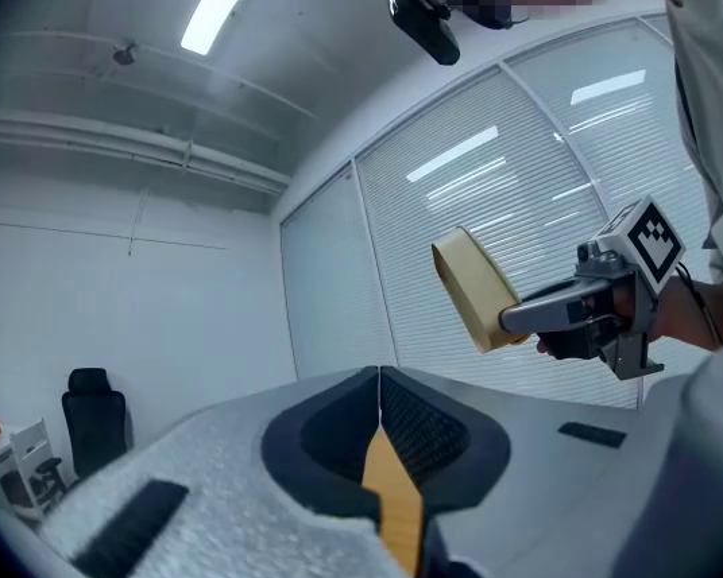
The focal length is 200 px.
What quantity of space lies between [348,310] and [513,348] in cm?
95.7

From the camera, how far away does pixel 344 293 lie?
136.6cm

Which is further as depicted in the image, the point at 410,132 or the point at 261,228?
the point at 261,228

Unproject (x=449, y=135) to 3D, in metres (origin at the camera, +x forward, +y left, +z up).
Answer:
(0.843, -0.461, 0.811)

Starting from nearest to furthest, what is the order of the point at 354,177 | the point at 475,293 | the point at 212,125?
the point at 475,293 < the point at 354,177 < the point at 212,125

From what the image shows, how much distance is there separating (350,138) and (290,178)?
873 millimetres

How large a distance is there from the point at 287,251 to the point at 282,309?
0.586 m

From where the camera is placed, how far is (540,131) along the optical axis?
0.547 m

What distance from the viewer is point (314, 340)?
1.601 meters

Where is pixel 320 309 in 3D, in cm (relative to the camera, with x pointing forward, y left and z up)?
(154.9, 31.4, -15.6)

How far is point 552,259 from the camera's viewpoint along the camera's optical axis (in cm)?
60.0

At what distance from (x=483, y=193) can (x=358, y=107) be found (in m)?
1.319

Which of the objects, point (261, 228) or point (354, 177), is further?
point (261, 228)

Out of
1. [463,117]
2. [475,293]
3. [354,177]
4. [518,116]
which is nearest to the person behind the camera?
[475,293]

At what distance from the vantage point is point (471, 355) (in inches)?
32.63

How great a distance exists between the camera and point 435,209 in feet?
3.062

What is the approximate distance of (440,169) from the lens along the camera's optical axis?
35.36 inches

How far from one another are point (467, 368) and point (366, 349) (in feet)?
1.979

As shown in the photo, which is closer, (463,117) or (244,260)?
(463,117)

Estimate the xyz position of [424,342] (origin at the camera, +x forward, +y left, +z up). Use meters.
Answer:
(0.986, -0.311, -0.276)

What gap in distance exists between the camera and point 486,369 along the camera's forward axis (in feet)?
2.567

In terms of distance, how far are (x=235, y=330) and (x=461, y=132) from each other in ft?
7.218

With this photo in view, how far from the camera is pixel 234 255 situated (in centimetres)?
183.3
